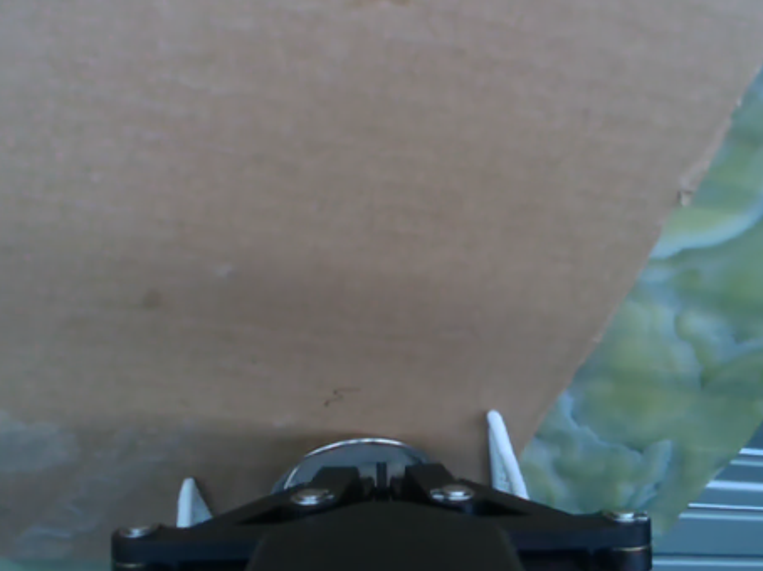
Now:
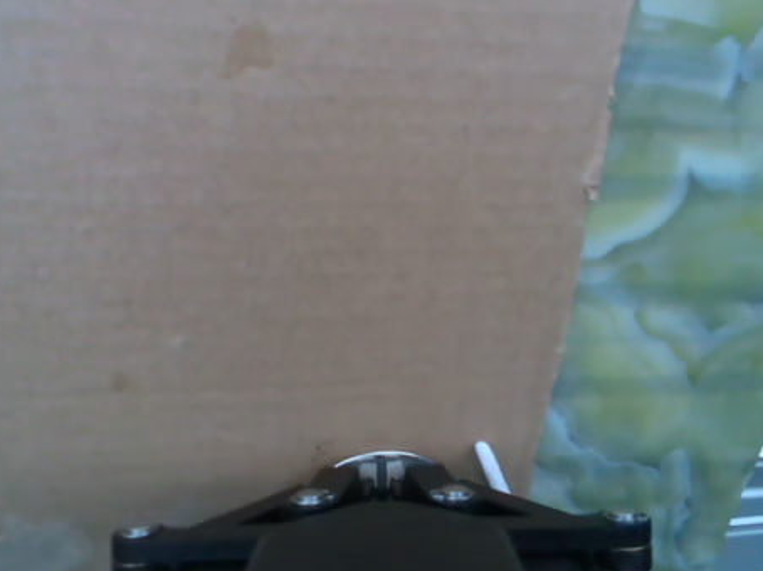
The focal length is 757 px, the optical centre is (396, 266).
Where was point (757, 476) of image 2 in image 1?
[726, 471]
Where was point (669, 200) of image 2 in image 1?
[748, 215]
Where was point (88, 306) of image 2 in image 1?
[136, 220]
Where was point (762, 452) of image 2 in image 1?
[739, 452]
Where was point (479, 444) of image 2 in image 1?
[492, 413]
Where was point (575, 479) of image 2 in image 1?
[564, 451]
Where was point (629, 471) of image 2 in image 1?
[616, 451]
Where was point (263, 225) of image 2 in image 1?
[346, 171]
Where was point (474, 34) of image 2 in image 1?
[629, 13]
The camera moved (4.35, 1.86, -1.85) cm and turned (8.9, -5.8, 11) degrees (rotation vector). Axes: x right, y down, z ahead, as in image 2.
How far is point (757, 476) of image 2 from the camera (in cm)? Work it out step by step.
Same point in image 1: (726, 471)
Lens distortion: small
Corrected for the turn = (726, 471) rotated by (-8.9, 5.8, -11) degrees = (891, 535)
Disparity in x = 891 - 757 = 134 px
Pixels from centre = 891 - 396 = 495 px
Depth = (focal length × move right - pixels from centre × move ahead) / disparity = (757 × 4.35 - 495 × (-1.85)) / 134 = (3292.95 - (-915.75)) / 134 = 4208.7 / 134 = 31.4 cm
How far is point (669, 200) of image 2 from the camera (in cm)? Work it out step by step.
Same point in image 1: (748, 215)
Lens distortion: small
Corrected for the turn = (748, 215) rotated by (-8.9, 5.8, -11) degrees = (838, 255)
Disparity in x = 838 - 669 = 169 px
Pixels from centre = 838 - 396 = 442 px
Depth = (focal length × move right - pixels from centre × move ahead) / disparity = (757 × 4.35 - 442 × (-1.85)) / 169 = (3292.95 - (-817.7)) / 169 = 4110.65 / 169 = 24.3 cm
